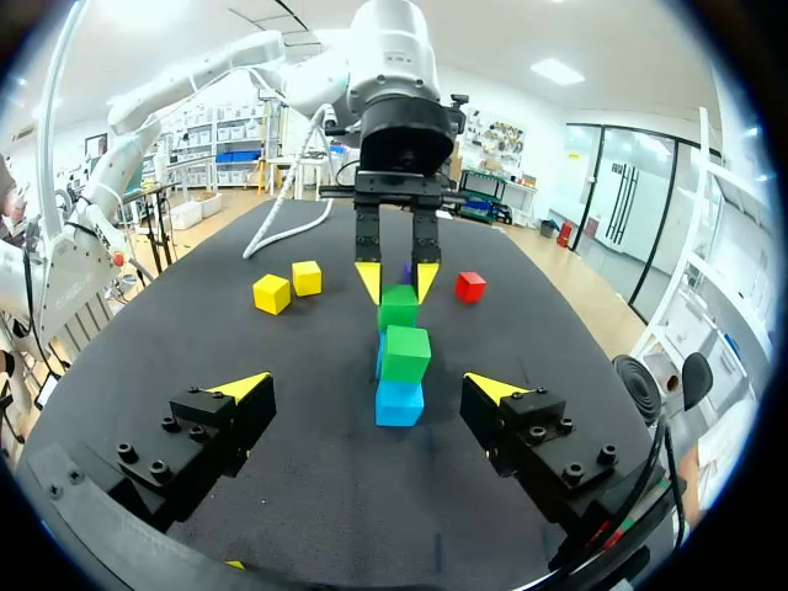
Q: How wide should I open the fingers to get around the green cube seen at <406, 345>? [centimeters]
A: 3.1 cm
Q: Which sits closer to the camera, the yellow cube seen at <272, 289> or the red cube seen at <469, 288>, in this frame?
A: the yellow cube
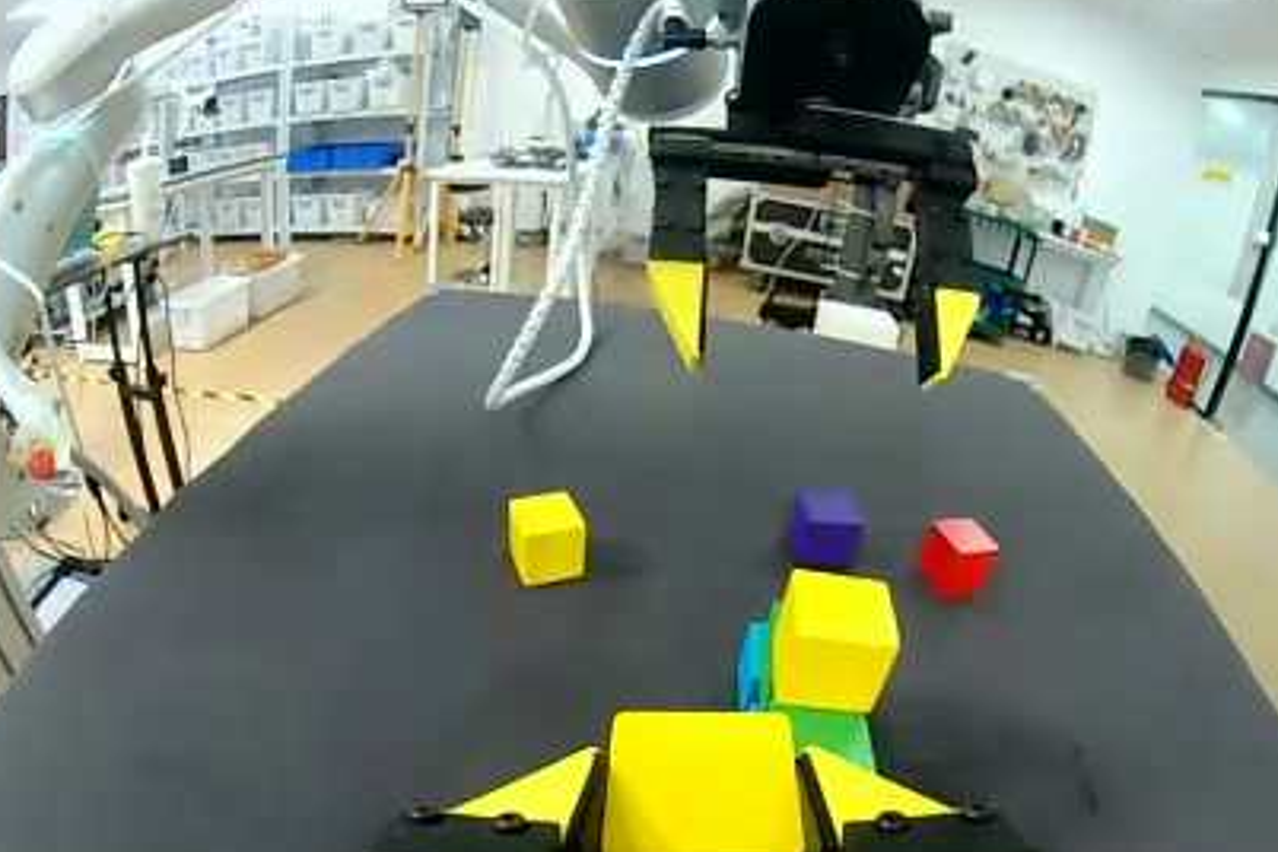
Q: How wide should I open the fingers to get around the yellow cube seen at <837, 624>? [centimeters]
A: 3.4 cm
Q: Which sits closer to the camera, the yellow cube seen at <837, 624> or the purple cube seen at <821, 519>, in this frame?
A: the yellow cube
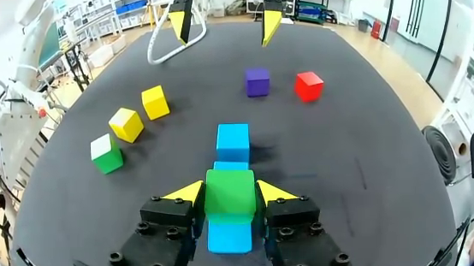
Q: How wide should I open the fingers to get around the purple plastic cube seen at <258, 80>? [centimeters]
A: 3.3 cm
Q: Which sits closer to the camera, the yellow cube seen at <127, 126> or the red cube seen at <310, 85>, in this frame?
A: the yellow cube
